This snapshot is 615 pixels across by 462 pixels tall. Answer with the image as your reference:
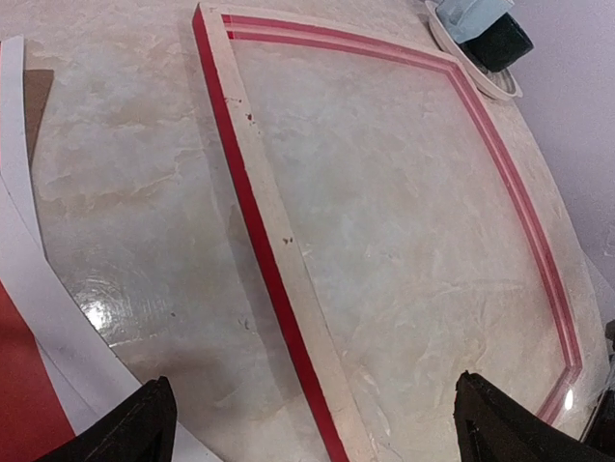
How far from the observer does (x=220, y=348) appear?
154 millimetres

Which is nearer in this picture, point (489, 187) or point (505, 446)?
point (505, 446)

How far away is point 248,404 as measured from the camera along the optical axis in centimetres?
15.0

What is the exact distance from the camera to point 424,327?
0.711 ft

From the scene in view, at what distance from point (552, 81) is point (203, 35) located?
1.990 ft

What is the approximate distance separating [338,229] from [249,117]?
86mm

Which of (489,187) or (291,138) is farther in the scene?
(489,187)

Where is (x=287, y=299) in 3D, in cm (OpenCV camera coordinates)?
(-1.0, 3.2, 15.9)

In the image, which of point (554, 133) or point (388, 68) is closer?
point (388, 68)

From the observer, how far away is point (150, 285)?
0.490 feet

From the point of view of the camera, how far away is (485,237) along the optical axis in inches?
11.40

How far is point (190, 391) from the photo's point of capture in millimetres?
140

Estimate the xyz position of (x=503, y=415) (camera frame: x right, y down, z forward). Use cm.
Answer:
(4.7, 4.5, 6.5)

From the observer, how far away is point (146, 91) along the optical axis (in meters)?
0.183

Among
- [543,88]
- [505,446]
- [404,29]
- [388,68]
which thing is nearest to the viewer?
[505,446]

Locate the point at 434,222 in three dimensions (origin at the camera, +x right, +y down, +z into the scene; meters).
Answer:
(0.101, -0.007, 0.259)

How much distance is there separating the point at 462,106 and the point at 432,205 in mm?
188

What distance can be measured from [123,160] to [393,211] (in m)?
0.181

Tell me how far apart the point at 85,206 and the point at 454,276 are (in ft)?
0.830

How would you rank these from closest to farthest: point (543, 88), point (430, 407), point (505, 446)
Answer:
point (505, 446) < point (430, 407) < point (543, 88)

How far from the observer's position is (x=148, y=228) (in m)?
0.158

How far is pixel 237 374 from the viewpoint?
153 mm

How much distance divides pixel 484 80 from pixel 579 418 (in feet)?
1.548
